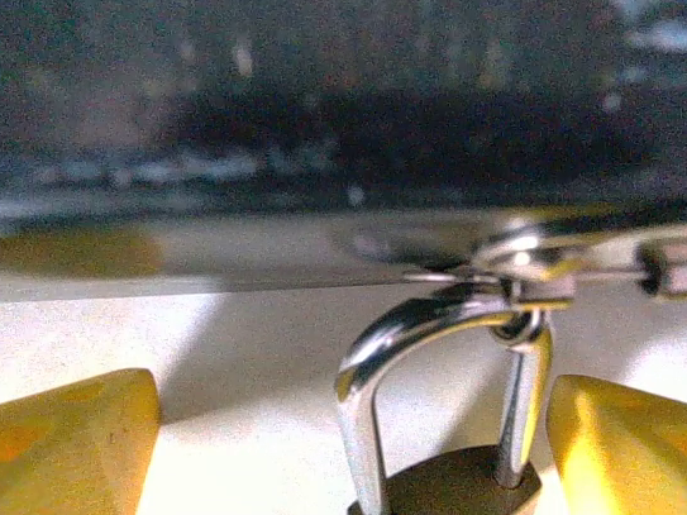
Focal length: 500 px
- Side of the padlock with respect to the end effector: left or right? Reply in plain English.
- Right, judging by the image.
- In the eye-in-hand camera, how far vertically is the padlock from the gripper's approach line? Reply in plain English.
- 1.4 cm down.
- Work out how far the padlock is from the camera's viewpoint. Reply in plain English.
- 9.3 cm, roughly.
